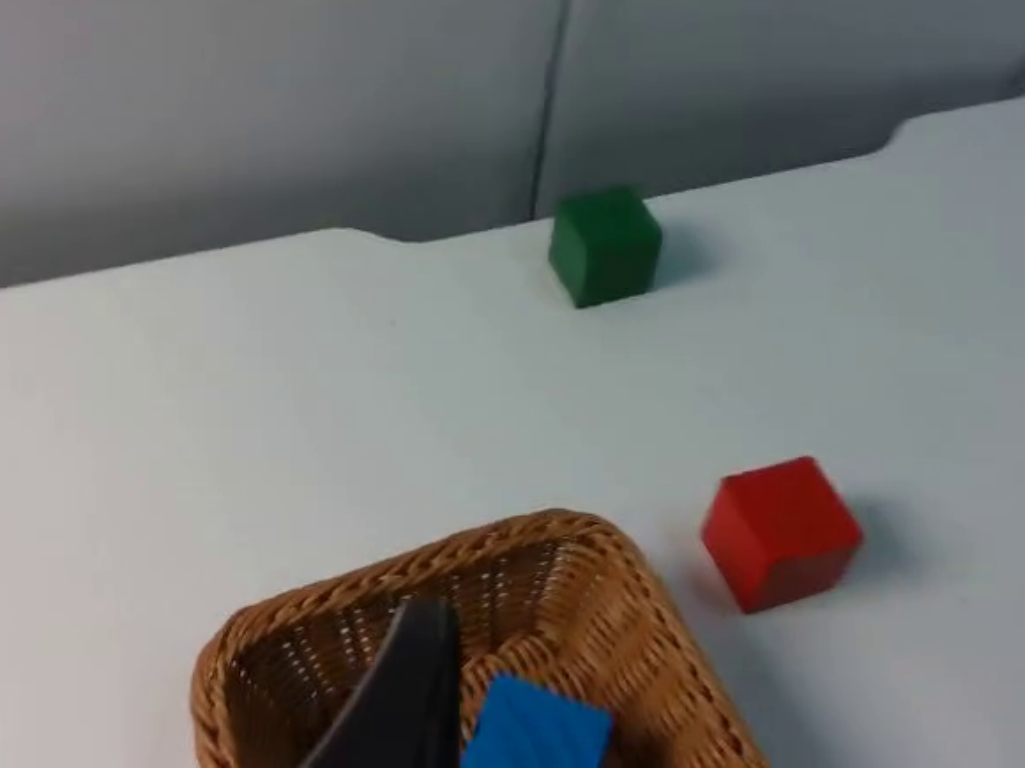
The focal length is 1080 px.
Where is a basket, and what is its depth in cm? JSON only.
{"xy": [559, 601], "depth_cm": 50.4}
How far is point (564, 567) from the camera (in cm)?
49.2
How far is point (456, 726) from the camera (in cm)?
8.7
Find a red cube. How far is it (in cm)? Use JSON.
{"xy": [783, 537], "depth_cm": 50.3}
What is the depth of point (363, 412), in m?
0.61
